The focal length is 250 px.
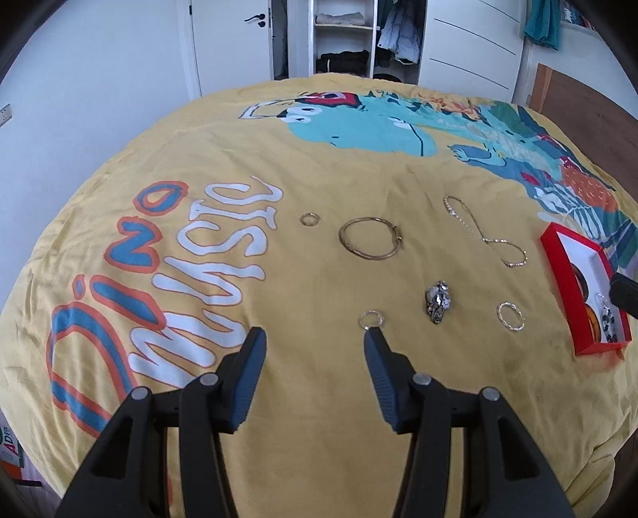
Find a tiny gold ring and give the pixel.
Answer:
(309, 219)

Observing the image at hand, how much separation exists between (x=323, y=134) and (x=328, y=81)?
2.062ft

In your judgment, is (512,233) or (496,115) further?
(496,115)

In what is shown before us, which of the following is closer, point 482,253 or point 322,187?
point 482,253

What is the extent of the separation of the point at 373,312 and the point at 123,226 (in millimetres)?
346

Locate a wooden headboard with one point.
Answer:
(590, 108)

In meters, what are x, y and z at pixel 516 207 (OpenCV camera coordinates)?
(0.351, -0.107, 0.310)

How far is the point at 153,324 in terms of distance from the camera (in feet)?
0.583

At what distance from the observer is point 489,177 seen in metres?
0.359

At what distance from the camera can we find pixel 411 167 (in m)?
0.353

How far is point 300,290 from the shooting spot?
21.4 centimetres

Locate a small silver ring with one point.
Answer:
(372, 319)

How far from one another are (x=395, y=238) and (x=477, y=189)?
0.224 m

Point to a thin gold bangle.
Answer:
[370, 244]

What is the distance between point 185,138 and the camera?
44.1 cm

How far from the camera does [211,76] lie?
1440 millimetres

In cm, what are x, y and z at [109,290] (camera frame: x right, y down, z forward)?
(-22.3, 2.3, 19.5)

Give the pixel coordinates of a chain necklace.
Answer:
(483,238)

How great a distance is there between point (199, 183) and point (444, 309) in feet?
1.154

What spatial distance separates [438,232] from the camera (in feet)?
0.878

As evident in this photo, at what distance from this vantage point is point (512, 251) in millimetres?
253

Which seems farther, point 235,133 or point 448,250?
point 235,133
